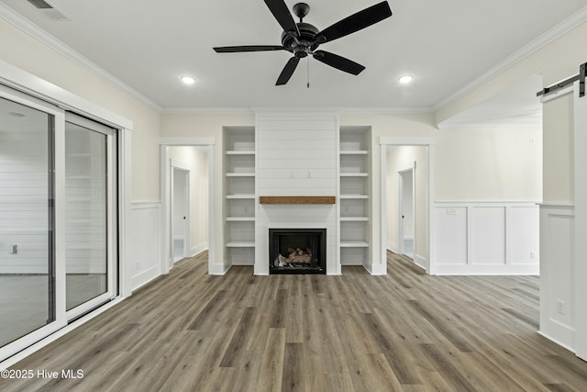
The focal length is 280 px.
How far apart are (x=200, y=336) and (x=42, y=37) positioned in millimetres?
2978

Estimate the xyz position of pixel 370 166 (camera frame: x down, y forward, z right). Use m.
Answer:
(-0.50, 4.83, 1.31)

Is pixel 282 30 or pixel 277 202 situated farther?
pixel 277 202

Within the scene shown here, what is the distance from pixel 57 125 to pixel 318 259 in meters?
3.81

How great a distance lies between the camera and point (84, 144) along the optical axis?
10.2ft

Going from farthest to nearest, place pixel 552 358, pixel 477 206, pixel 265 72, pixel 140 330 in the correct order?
pixel 477 206 → pixel 265 72 → pixel 140 330 → pixel 552 358

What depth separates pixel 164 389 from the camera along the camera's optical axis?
1.83m

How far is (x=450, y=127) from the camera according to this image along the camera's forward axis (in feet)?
15.0

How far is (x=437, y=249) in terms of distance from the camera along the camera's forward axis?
4.57 m

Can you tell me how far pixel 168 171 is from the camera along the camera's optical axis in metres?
4.83

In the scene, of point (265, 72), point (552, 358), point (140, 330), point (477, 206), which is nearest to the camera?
point (552, 358)

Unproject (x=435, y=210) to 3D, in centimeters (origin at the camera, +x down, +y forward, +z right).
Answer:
(24, 457, 229)

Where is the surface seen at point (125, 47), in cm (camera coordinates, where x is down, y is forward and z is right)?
(-145, 275, -164)

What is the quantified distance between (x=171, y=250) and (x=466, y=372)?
4.75 metres

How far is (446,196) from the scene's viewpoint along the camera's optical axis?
4.58 metres

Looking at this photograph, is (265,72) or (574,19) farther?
(265,72)

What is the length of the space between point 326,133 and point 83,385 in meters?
4.12

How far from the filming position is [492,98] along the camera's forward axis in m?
3.41

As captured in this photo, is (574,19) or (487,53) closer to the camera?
(574,19)

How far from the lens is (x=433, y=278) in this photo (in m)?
4.37

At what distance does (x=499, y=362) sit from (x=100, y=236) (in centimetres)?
412

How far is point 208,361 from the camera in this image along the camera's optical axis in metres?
2.15

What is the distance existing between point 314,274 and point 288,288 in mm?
805
